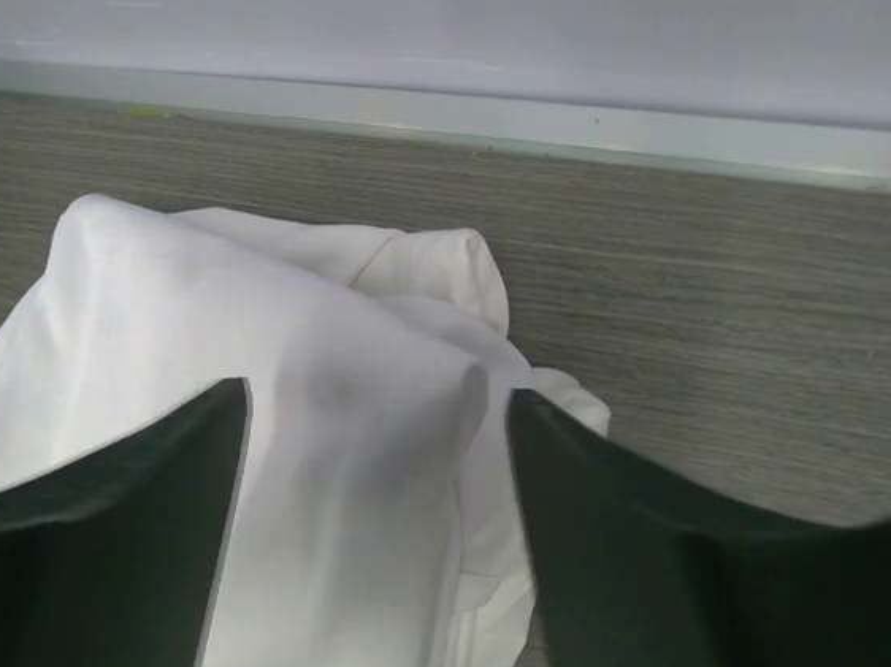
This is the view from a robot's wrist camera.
> Distance the end effector must still advance to come level with the t-shirt at column 289, row 407? Answer in a sentence.
Projected onto the approach axis, the distance from the fingertips to the t-shirt at column 289, row 407 comes to 21mm.
> Need the left-right offset of the t-shirt at column 289, row 407 wrt the fingertips. Answer in a sentence.
The sideways correction needed to align the end effector with the t-shirt at column 289, row 407 is 27mm left.
